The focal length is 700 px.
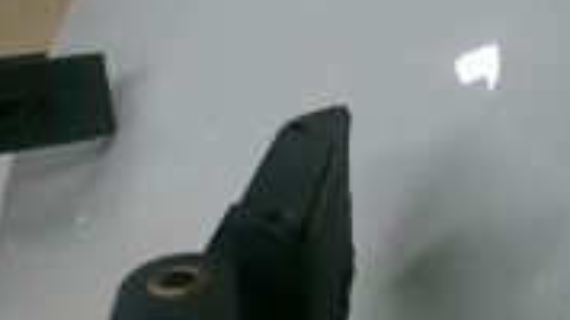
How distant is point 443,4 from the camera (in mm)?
131

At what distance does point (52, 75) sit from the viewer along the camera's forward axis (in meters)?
0.197

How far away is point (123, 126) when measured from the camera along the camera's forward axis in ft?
0.676

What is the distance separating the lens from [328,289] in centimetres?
8.0

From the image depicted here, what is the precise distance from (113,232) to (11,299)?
3.0 cm

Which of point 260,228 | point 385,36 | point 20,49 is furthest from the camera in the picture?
point 20,49

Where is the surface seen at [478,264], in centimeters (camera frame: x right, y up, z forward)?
(2.6, -1.4, 9.1)

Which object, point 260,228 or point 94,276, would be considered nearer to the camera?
point 260,228

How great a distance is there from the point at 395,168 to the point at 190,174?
0.076 meters

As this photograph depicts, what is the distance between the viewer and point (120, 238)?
0.609 ft

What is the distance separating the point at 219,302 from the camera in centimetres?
6.8

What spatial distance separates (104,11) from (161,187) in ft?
0.215

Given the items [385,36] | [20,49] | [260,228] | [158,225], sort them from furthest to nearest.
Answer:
1. [20,49]
2. [158,225]
3. [385,36]
4. [260,228]

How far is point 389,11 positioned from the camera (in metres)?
0.150

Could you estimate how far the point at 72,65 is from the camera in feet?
0.645

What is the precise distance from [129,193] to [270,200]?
12.0cm

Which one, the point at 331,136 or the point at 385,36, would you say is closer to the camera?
the point at 331,136

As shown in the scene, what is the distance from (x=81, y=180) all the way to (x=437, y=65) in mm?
116

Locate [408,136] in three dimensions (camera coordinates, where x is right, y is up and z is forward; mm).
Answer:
(22, 4, 123)

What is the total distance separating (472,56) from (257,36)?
0.079 meters

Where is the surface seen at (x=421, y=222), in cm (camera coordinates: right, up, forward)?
(2.1, -0.9, 10.5)

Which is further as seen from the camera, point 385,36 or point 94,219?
point 94,219

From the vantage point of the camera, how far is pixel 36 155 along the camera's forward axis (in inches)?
8.60
